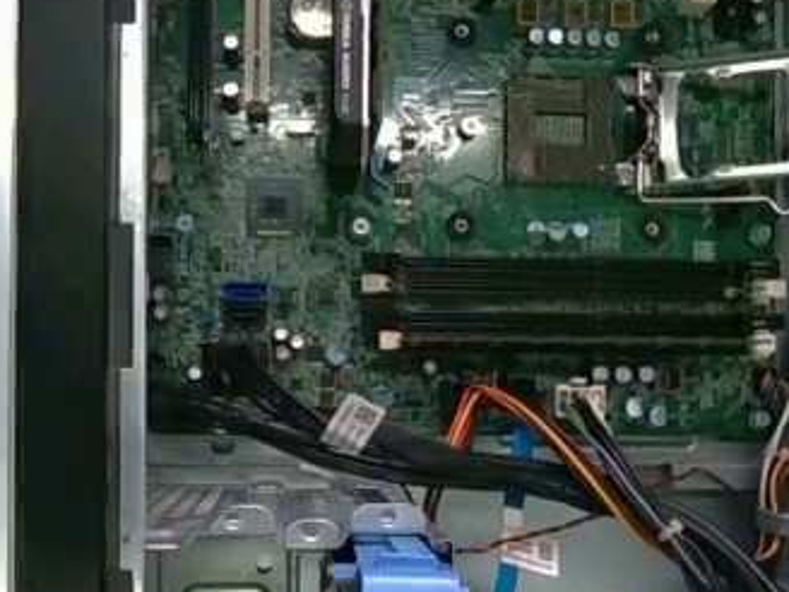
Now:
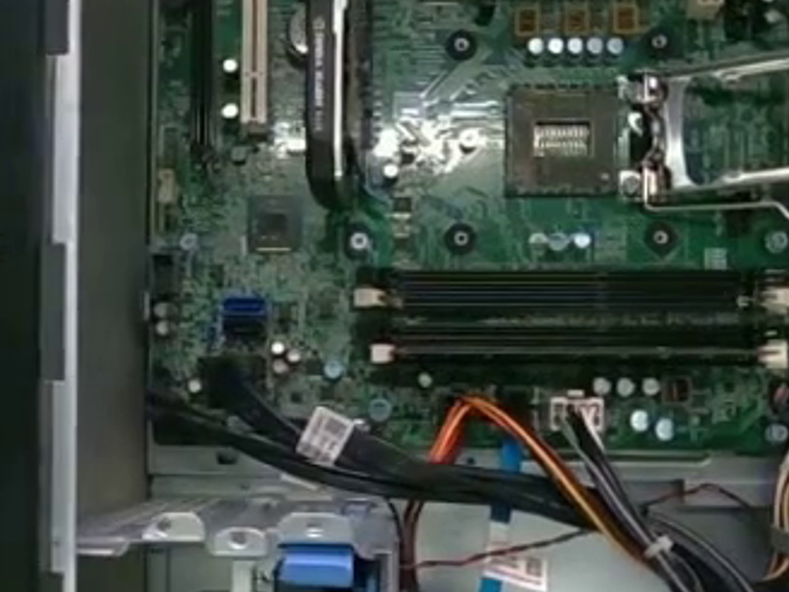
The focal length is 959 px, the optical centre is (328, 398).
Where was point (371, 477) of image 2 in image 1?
[389, 464]
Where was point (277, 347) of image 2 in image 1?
[280, 333]
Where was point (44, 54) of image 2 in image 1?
[110, 22]
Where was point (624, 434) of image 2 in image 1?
[618, 420]
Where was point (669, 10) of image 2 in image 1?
[662, 6]
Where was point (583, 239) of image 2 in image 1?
[581, 229]
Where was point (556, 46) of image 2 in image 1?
[556, 37]
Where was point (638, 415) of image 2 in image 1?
[633, 401]
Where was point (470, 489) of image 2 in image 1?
[490, 476]
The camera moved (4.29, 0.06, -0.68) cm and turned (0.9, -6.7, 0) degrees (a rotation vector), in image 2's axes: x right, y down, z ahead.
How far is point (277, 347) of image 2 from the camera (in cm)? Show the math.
Same point in image 1: (280, 333)
Lens distortion: small
With the camera's turn undone = (280, 333) rotated by (-0.9, 6.7, 0) degrees = (392, 348)
Parallax in x = 392 - 277 = 115 px
Pixels from centre = 392 - 328 = 64 px
Depth = (focal length * move right - pixels from centre * move ahead) / parallax = (959 * 4.29 - 64 * (-0.68)) / 115 = (4114.11 - (-43.52)) / 115 = 4157.63 / 115 = 36.2 cm
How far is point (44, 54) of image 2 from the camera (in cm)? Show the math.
Same point in image 1: (110, 22)
Lens distortion: small
With the camera's turn undone = (110, 22) rotated by (-0.9, 6.7, 0) degrees = (226, 46)
Parallax in x = 226 - 44 = 182 px
Pixels from centre = 226 - 328 = -102 px
Depth = (focal length * move right - pixels from centre * move ahead) / parallax = (959 * 4.29 - (-102) * (-0.68)) / 182 = (4114.11 - 69.36) / 182 = 4044.75 / 182 = 22.2 cm
